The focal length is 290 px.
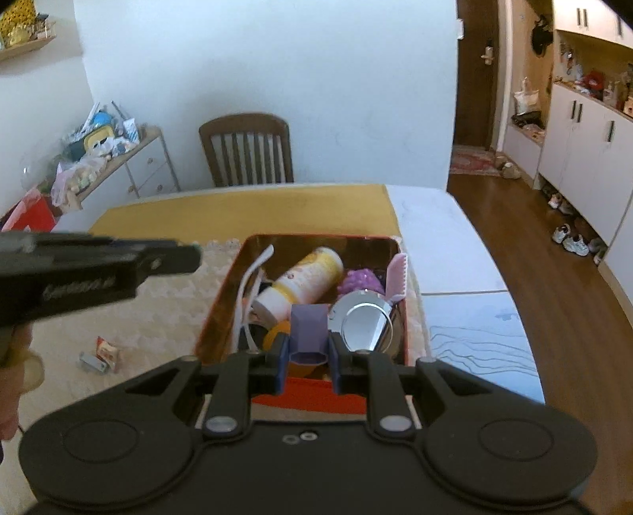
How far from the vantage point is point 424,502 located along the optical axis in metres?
0.033

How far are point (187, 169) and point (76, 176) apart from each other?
2.031 feet

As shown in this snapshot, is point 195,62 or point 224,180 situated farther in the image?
point 224,180

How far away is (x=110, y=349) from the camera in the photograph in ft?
0.939

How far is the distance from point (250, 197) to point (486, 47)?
2.846m

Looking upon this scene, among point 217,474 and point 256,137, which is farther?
point 256,137

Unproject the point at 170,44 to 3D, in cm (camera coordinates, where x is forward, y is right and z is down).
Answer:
(87.2, -59.2, -89.2)

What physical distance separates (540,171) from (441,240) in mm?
2299

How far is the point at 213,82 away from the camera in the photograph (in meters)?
1.006

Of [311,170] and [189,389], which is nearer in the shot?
[189,389]

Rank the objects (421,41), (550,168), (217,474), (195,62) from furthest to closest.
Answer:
(550,168)
(195,62)
(421,41)
(217,474)

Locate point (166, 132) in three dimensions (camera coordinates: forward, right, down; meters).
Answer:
(1.142, -0.678, -0.578)

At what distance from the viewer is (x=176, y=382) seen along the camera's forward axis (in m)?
0.070

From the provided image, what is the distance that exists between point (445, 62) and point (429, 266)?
3.328 ft

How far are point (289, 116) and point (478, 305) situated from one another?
1057 mm

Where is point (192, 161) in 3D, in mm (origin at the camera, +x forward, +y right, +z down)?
(1244, -573, -451)

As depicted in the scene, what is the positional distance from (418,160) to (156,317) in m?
1.200

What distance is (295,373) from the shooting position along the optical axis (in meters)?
0.246

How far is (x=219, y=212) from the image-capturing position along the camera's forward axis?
1.729ft

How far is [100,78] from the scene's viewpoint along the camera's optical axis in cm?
91.7

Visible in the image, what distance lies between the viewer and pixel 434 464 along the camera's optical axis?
41 millimetres

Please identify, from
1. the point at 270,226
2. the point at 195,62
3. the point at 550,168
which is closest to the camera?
the point at 270,226

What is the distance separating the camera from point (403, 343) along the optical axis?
241mm
